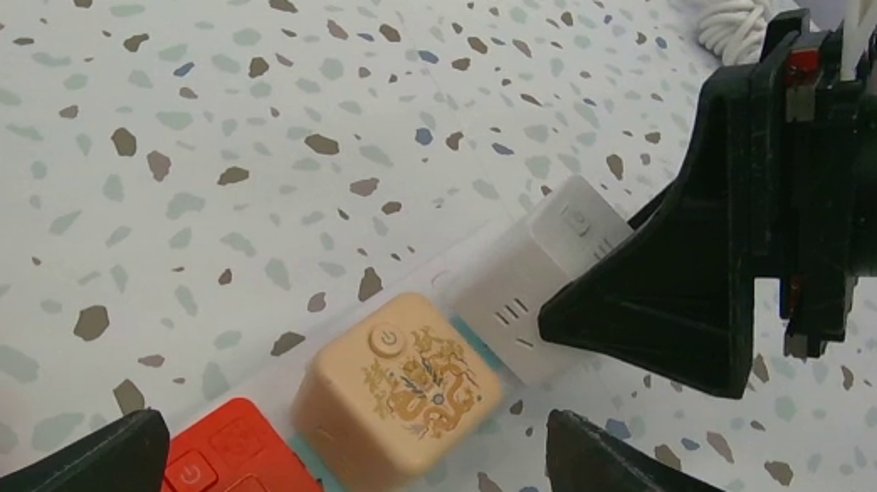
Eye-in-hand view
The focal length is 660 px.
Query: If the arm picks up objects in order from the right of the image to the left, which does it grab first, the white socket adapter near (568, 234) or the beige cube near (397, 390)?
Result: the white socket adapter
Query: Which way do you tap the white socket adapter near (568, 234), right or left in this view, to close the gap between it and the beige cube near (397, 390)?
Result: left
